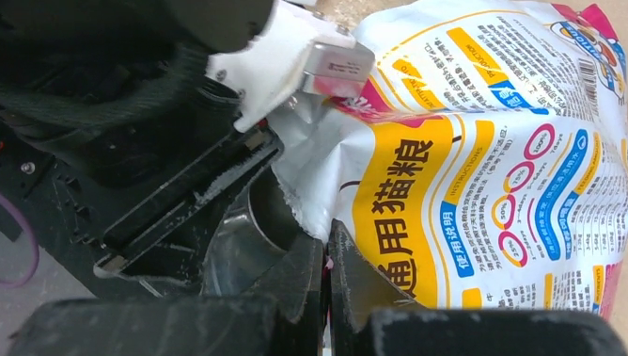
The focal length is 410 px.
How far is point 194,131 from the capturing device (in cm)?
17.6

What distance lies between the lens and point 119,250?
0.177m

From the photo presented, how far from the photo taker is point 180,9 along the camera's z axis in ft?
0.268

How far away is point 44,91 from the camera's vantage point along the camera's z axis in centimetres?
11.7

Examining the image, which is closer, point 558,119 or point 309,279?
point 309,279

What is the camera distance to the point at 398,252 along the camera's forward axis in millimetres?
159

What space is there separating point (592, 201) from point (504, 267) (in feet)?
0.249

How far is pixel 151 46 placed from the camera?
0.095 metres

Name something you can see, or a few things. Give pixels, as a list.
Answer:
- metal scoop [248, 230]

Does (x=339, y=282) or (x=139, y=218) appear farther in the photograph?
(x=139, y=218)

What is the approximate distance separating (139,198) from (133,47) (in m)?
0.090

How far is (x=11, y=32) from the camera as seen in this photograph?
0.100 m

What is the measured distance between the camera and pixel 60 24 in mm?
92

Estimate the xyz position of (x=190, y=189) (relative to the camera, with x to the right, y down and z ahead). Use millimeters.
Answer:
(-55, 5, 186)

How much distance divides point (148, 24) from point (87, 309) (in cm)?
6.9

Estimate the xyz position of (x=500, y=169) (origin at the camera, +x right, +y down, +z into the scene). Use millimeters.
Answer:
(82, -4, 175)

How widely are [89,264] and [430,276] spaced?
0.413 metres
